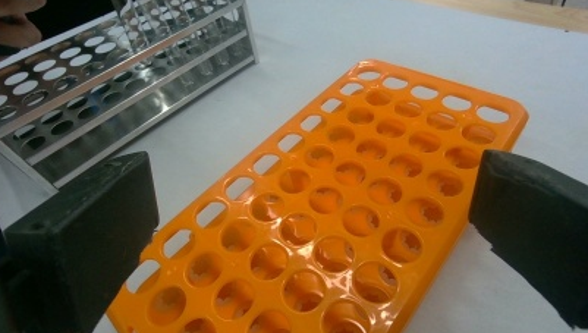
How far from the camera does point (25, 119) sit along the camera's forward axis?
223 mm

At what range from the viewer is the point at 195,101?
0.329m

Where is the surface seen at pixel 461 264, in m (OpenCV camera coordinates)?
(0.099, 0.058, 0.188)

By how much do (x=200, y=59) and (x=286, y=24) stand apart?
16.3cm

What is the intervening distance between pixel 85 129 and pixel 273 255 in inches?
8.06

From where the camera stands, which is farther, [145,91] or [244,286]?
[145,91]

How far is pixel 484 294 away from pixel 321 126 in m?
0.135

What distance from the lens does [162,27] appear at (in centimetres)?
29.2

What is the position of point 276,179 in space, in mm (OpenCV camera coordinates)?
(-10, 8, 185)

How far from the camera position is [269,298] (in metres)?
0.141

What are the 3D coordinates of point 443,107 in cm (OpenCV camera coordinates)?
(9.7, -3.8, 20.7)

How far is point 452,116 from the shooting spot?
20.1cm

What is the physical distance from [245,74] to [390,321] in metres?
0.294

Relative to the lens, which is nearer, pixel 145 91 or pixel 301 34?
pixel 145 91

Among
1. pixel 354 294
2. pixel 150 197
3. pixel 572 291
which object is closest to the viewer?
pixel 572 291

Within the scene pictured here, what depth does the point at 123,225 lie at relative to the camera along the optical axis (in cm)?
7.2

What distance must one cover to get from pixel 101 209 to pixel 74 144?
0.254 metres

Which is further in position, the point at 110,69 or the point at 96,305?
the point at 110,69

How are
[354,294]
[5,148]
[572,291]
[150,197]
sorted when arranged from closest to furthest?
[572,291]
[150,197]
[354,294]
[5,148]

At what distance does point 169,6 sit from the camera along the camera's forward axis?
312mm

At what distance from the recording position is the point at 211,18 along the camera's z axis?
0.297 metres

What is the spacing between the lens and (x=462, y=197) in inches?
6.35

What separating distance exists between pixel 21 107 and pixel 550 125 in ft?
1.313
